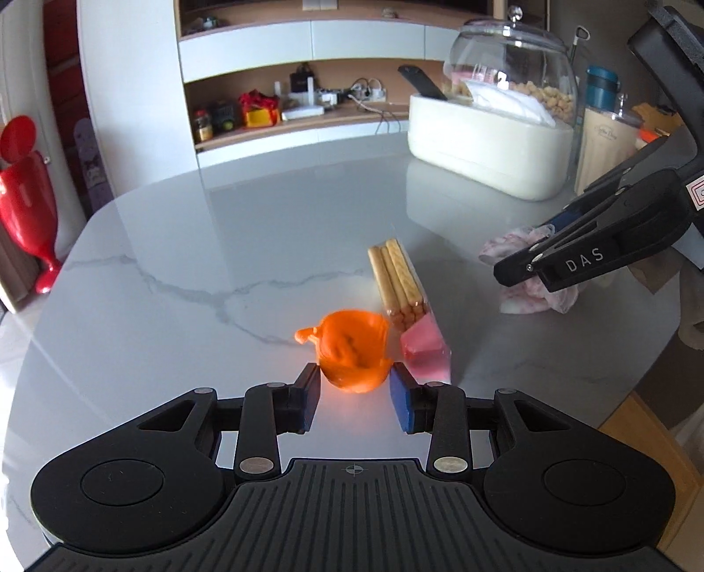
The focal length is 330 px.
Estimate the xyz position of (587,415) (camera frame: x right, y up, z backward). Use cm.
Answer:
(15.0, -7.7, -16.6)

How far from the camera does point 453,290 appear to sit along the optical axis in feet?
0.863

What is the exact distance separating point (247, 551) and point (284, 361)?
0.178 m

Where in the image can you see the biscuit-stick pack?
(407, 304)

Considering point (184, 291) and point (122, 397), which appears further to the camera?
point (184, 291)

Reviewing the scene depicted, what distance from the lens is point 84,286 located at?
288mm

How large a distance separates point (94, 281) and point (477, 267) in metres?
0.399

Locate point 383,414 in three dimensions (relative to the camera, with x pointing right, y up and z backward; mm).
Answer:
(17, -68, -182)

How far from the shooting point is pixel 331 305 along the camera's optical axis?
25.5 cm

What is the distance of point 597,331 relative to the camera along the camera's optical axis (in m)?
0.220

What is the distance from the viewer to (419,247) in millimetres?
313

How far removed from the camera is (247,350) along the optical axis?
0.726ft

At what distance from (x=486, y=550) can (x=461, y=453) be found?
1.13 inches

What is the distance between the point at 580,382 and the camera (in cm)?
18.6

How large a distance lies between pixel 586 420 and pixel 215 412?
0.207 meters

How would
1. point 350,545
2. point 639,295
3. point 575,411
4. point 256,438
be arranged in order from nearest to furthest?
point 350,545
point 256,438
point 575,411
point 639,295

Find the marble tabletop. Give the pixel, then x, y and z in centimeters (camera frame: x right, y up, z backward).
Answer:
(185, 247), at (-18.2, 5.3, -33.2)

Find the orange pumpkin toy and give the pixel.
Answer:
(352,352)

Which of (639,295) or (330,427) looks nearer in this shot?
(330,427)

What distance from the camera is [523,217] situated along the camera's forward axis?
1.187 ft
